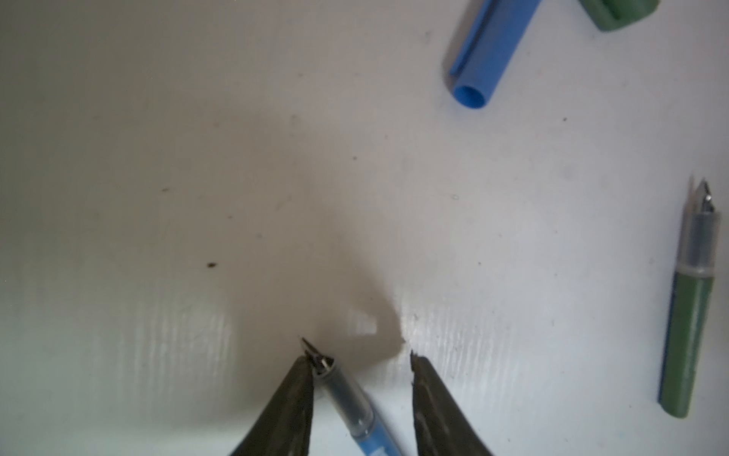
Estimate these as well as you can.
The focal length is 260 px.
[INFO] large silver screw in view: False
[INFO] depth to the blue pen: 101mm
